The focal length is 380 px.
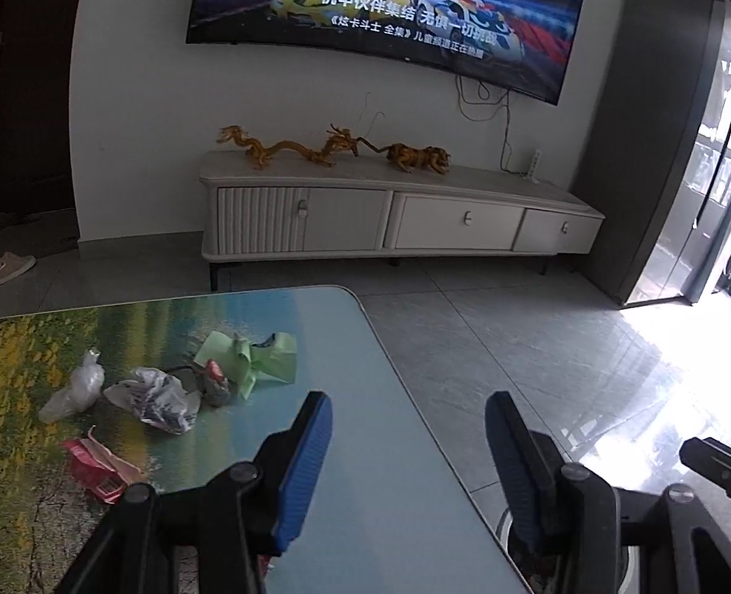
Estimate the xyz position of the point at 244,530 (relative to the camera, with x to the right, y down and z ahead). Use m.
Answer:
(-0.026, 0.047, 0.064)

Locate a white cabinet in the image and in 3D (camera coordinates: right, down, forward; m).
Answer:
(396,219), at (0.109, -0.276, 1.322)

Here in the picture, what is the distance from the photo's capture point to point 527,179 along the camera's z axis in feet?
5.571

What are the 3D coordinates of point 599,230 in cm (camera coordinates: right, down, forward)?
(122.6, -36.1, 170.4)

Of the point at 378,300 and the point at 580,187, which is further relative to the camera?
the point at 580,187

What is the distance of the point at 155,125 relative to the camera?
43.08 inches

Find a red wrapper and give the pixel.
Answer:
(98, 468)

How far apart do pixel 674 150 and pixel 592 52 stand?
67.5 centimetres

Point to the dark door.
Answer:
[34,71]

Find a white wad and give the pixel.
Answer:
[77,388]

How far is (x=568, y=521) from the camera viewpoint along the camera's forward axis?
2.30 inches

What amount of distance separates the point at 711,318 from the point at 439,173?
7.185ft

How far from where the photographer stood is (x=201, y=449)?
29.8 centimetres

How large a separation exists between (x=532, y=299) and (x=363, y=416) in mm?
1389

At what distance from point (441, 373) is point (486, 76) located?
115.9 centimetres

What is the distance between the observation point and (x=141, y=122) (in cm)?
107.2

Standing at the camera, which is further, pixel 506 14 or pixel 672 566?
pixel 506 14

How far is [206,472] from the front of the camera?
0.281 meters

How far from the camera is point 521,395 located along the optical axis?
3.447ft

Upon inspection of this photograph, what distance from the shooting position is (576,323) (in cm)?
143.6

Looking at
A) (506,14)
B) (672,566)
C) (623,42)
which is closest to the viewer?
(672,566)

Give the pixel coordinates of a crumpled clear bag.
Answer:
[154,400]

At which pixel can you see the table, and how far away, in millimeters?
[390,563], 238 millimeters
